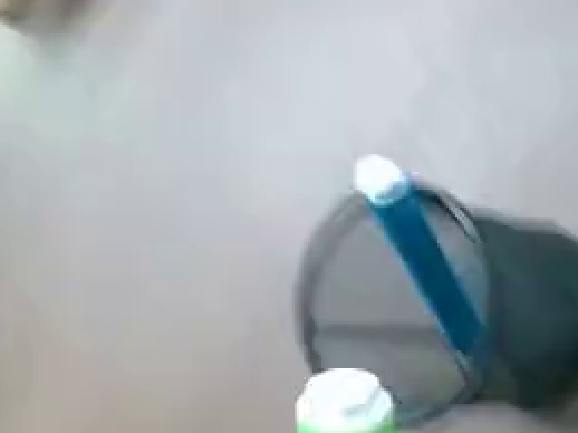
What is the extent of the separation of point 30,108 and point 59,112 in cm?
4.2

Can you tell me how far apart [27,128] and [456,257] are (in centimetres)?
49.1

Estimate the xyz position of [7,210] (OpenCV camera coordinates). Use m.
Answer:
(-0.216, -0.002, 0.709)

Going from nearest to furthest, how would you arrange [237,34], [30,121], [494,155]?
[494,155], [237,34], [30,121]

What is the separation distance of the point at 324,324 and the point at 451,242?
0.238 feet

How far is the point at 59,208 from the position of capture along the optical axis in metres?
0.66

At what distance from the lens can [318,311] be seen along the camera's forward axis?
0.34 metres

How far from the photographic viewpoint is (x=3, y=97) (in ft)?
2.41

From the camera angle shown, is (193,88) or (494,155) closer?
(494,155)

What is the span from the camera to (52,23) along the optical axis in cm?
69.3

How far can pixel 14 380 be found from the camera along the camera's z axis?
2.221ft

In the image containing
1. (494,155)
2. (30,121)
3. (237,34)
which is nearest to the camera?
(494,155)

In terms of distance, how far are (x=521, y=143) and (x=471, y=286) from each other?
125mm

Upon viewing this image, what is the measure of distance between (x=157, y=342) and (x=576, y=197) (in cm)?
29.8

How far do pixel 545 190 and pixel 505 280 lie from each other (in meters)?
0.10

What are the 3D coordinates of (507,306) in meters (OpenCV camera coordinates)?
(0.075, 0.031, 0.288)

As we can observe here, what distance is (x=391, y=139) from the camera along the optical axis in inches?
17.33

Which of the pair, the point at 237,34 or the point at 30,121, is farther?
the point at 30,121

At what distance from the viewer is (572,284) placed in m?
0.33

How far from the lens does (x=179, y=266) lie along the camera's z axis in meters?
0.55

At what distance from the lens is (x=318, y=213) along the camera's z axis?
1.543ft

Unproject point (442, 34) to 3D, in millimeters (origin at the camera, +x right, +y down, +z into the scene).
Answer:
(76, -89, 425)
